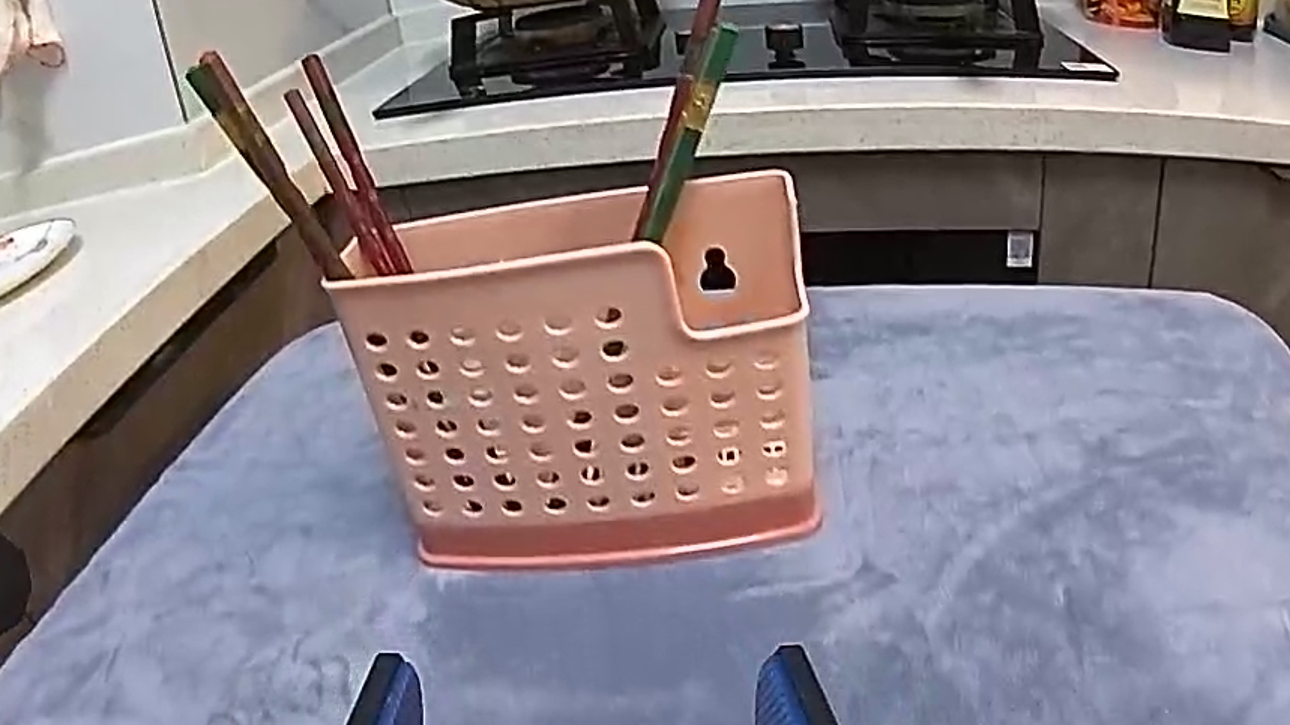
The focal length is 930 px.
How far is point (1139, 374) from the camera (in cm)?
45.0
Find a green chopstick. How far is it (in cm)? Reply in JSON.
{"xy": [720, 45], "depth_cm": 28.7}
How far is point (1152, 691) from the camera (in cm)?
28.9
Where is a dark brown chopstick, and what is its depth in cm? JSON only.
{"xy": [210, 80], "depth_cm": 30.2}
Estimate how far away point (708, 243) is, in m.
0.383
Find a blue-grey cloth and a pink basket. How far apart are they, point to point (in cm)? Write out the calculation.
Blue-grey cloth: at (1112, 575), depth ≈ 33.9 cm
Pink basket: at (578, 392), depth ≈ 36.4 cm
Offset across the image ≈ 23.2 cm
Depth offset = 36.4 − 33.9 = 2.5 cm
Straight-line distance = √(offset across the image² + depth offset²) = √(23.2² + 2.5²) = 23.3 cm
